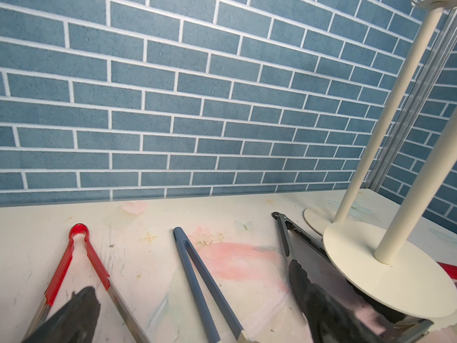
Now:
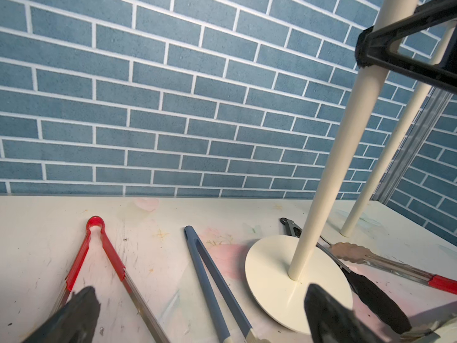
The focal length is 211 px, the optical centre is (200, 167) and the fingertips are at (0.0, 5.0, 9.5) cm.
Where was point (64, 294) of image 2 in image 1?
[44, 309]
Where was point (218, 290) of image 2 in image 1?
[209, 291]
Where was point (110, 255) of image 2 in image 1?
[94, 264]
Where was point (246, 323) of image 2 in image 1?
[237, 325]
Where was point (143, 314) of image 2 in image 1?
[129, 323]
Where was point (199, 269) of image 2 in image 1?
[188, 271]
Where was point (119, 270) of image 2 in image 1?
[103, 279]
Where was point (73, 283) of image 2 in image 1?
[54, 296]
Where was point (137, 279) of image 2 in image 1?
[123, 287]
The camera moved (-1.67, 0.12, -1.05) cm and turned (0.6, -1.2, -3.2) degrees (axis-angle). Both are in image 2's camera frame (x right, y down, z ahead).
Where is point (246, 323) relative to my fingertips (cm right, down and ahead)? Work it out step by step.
Same point in image 1: (237, 325)
Lens distortion: small
Without the rotation = (237, 325) rotated by (-0.6, 1.2, 3.2) degrees = (233, 331)
Shift in x = 233 − 246 = -13 px
Pixels from centre = 233 − 200 = 33 px
Depth = (focal length × move right − pixels from centre × move ahead) ÷ shift = (211 × (-1.67) − 33 × (-1.05)) ÷ (-13) = (-352.37 − (-34.65)) ÷ (-13) = -317.72 ÷ (-13) = 24.4 cm
Right of the camera ≈ 5.4 cm
Down from the camera ≈ 16.8 cm
Offset = (right, down, depth) − fingertips = (5.4, 16.8, 24.4) − (0.0, 5.0, 9.5) = (5.4, 11.8, 14.9) cm
Is that point where the fingertips would close? no
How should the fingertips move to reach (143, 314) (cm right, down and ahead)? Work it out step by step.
Same point in image 1: (129, 323)
Lens distortion: small
Without the rotation = (129, 323) rotated by (-0.6, 1.2, 3.2) degrees = (125, 321)
Shift in x = 125 − 143 = -18 px
Pixels from centre = 125 − 200 = -75 px
Depth = (focal length × move right − pixels from centre × move ahead) ÷ shift = (211 × (-1.67) − (-75) × (-1.05)) ÷ (-18) = (-352.37 − 78.75) ÷ (-18) = -431.12 ÷ (-18) = 24.0 cm
Right of the camera ≈ -6.4 cm
Down from the camera ≈ 15.6 cm
Offset = (right, down, depth) − fingertips = (-6.4, 15.6, 24.0) − (0.0, 5.0, 9.5) = (-6.4, 10.6, 14.5) cm
Is that point where the fingertips would close? no
